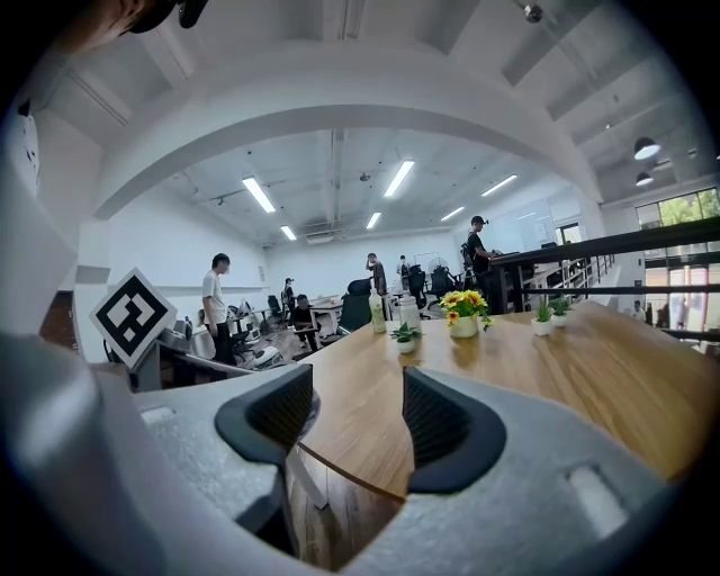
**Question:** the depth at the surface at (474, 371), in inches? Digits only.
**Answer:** 13.8

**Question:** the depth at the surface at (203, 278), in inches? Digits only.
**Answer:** 107.7

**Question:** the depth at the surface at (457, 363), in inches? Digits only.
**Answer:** 16.0

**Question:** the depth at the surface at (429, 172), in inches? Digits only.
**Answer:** 139.0

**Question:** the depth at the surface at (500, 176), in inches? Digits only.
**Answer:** 134.8

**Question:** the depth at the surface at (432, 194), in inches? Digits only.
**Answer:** 177.7

